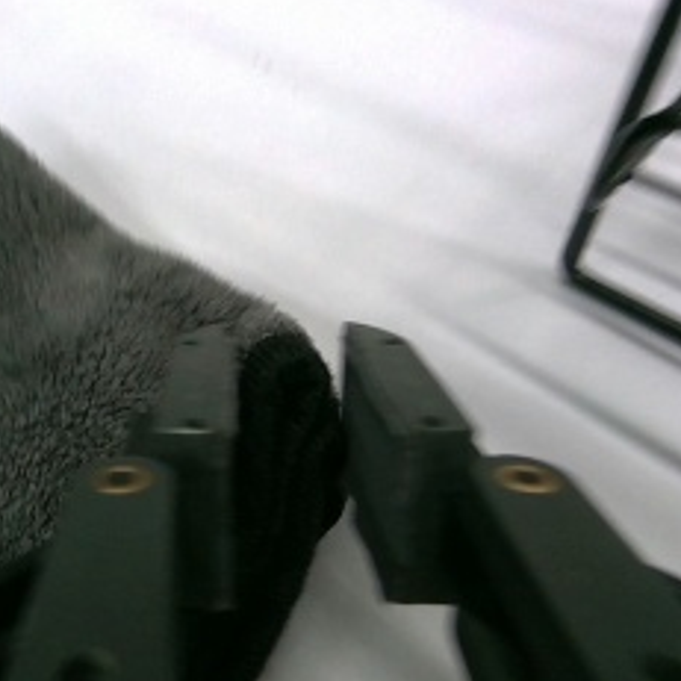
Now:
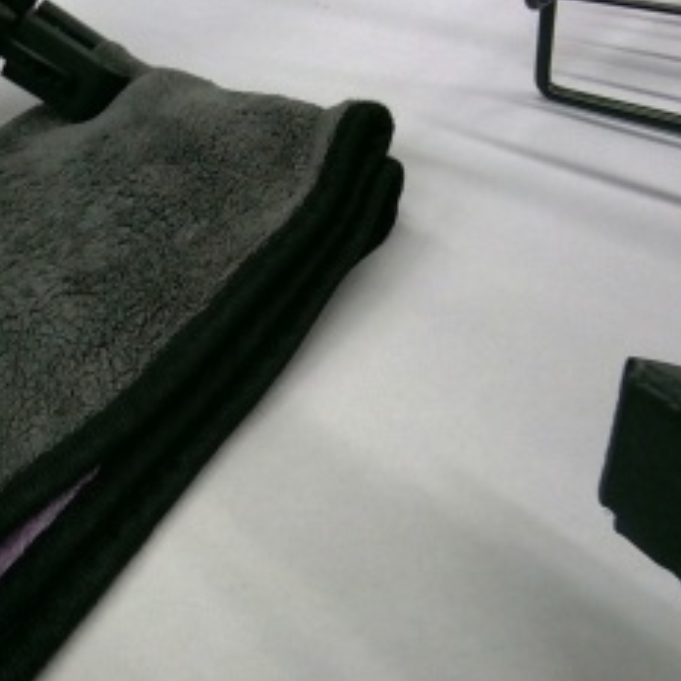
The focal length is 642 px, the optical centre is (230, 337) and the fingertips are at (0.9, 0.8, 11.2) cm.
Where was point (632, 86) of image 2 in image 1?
[680, 280]
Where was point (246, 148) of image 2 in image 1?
[130, 371]
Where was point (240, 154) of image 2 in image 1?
[119, 385]
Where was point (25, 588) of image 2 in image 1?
out of view
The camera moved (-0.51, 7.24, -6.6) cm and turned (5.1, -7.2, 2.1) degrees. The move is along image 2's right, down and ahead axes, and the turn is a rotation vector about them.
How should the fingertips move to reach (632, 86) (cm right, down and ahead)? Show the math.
Match in image 1: (680, 280)
Lens distortion: small
Corrected for the turn = (680, 280) rotated by (-5.1, 7.2, -2.1) degrees = (808, 315)
Disparity in y = 315 - 86 = 229 px
Pixels from centre = 315 - 337 = -22 px
Depth = (focal length * move down - pixels from centre * move ahead) / disparity = (642 * 7.24 - (-22) * (-6.6)) / 229 = (4648.08 - 145.2) / 229 = 4502.88 / 229 = 19.7 cm
Right of the camera ≈ 12.5 cm
Down from the camera ≈ -7.8 cm
From the fingertips = (right, down, depth) - fingertips = (12.5, -7.8, 19.7) - (0.9, 0.8, 11.2) = (11.6, -8.6, 8.5) cm
Between the fingers? no
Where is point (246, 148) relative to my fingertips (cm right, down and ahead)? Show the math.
Match in image 1: (130, 371)
Lens distortion: small
Corrected for the turn = (130, 371) rotated by (-5.1, 7.2, -2.1) degrees = (213, 430)
Disparity in y = 430 - 148 = 282 px
Pixels from centre = 430 - 337 = 93 px
Depth = (focal length * move down - pixels from centre * move ahead) / disparity = (642 * 7.24 - 93 * (-6.6)) / 282 = (4648.08 - (-613.8)) / 282 = 5261.88 / 282 = 18.7 cm
Right of the camera = (x - centre x) * depth / focal length = (246 - 230) * 18.7 / 642 = 0.5 cm
Down from the camera = (y - centre y) * depth / focal length = (148 - 337) * 18.7 / 642 = -5.5 cm
From the fingertips = (right, down, depth) - fingertips = (0.5, -5.5, 18.7) - (0.9, 0.8, 11.2) = (-0.4, -6.3, 7.5) cm
Between the fingers? no
